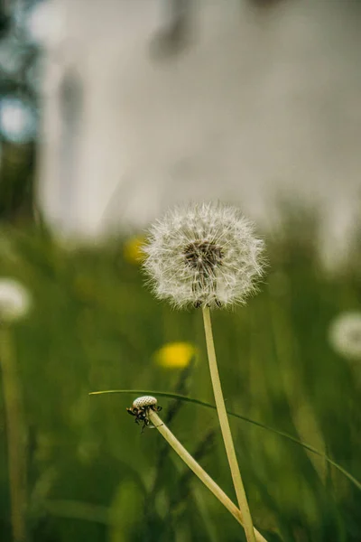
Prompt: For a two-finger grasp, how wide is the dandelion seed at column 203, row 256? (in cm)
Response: 4.2 cm

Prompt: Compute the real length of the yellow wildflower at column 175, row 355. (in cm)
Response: 3.0 cm

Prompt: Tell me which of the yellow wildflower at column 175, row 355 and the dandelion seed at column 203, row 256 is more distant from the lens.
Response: The yellow wildflower

